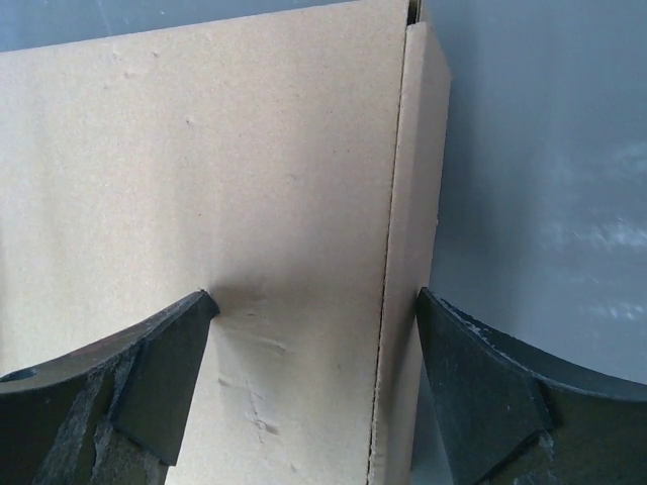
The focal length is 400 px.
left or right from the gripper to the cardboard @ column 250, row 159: left
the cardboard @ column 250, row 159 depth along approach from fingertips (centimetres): 2.9
